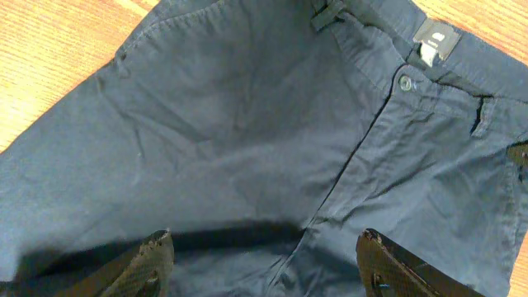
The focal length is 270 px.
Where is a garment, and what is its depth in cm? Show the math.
Position in the image: (250, 136)
Edges: (8, 148), (506, 148)
Apparent span = 506 − 8 = 498 px
Physical span ≈ 52.5 cm
Distance from the camera = focal length × physical span ÷ apparent span = 270 × 52.5 ÷ 498 = 28.5 cm
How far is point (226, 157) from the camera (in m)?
0.271
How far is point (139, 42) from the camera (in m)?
0.249
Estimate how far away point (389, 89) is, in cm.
28.7
